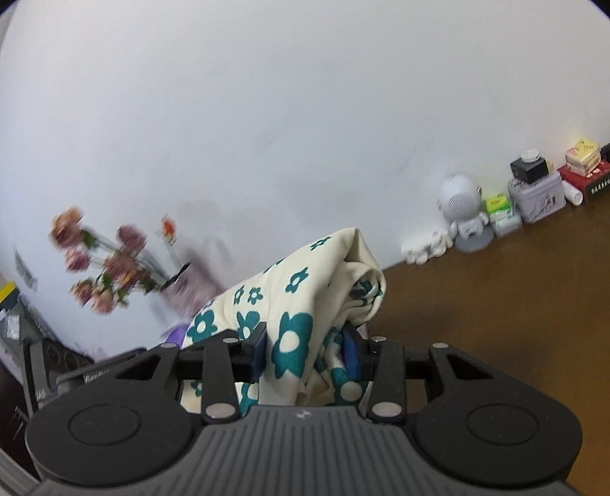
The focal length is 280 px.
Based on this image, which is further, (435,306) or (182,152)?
(182,152)

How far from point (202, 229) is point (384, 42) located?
0.594 meters

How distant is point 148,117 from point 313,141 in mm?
412

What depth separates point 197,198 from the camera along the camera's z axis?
0.647 metres

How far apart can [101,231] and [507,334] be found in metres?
1.132

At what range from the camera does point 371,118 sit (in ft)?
1.517

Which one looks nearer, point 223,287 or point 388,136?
point 388,136

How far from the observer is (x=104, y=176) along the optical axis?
0.680 m

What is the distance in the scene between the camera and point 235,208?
0.637 m

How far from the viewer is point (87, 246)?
45.1 centimetres

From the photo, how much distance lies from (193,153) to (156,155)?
11.7 cm

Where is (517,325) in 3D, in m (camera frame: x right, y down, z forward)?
(0.280, 0.088, 0.291)

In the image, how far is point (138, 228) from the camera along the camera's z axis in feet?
2.479

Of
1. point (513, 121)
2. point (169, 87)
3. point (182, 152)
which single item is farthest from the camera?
point (182, 152)

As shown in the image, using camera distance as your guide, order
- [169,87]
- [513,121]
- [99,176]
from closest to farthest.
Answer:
[513,121] → [169,87] → [99,176]

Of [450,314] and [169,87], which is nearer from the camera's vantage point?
[450,314]

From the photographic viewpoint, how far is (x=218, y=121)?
0.527 m

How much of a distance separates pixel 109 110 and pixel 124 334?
1074 mm

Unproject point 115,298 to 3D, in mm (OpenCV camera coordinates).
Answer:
(-508, 108, 635)

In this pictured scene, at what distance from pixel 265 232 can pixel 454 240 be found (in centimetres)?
41.4

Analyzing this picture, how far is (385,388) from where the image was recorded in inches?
2.59

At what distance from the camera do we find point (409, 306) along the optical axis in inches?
18.39

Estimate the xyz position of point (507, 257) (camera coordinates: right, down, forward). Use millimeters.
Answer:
(340, -2, 391)
